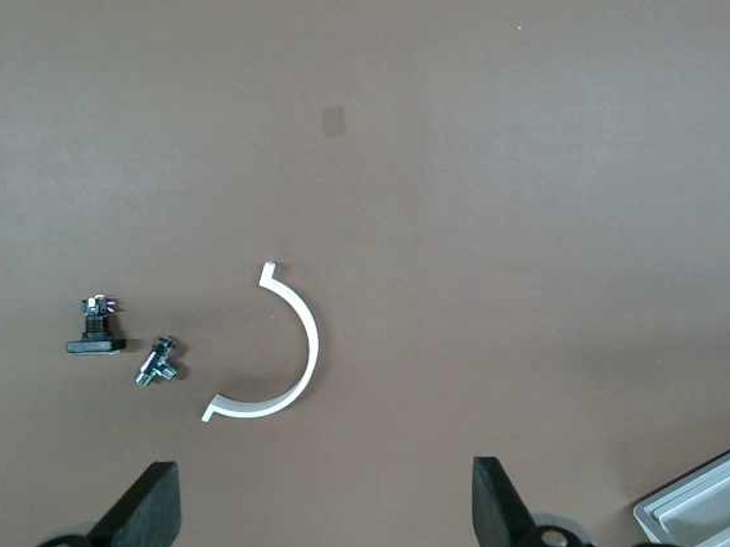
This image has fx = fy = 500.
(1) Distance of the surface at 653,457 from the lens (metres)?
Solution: 0.574 m.
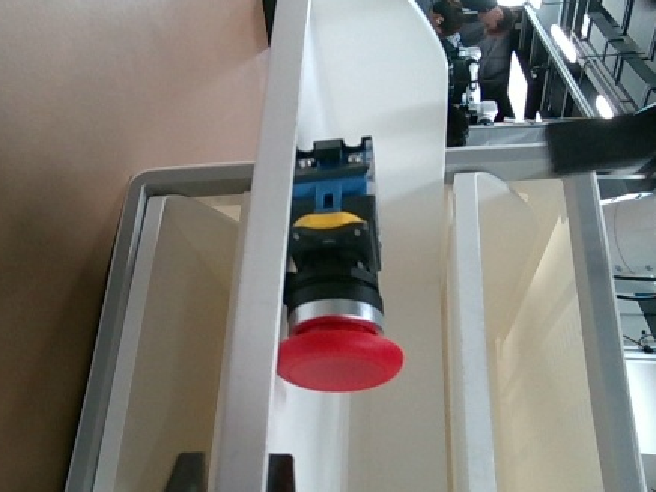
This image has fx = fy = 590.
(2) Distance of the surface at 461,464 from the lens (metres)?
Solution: 0.289 m.
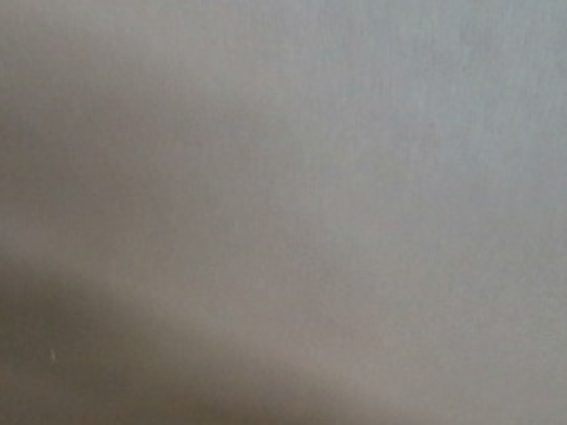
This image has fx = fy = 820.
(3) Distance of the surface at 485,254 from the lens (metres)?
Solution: 0.267 m.
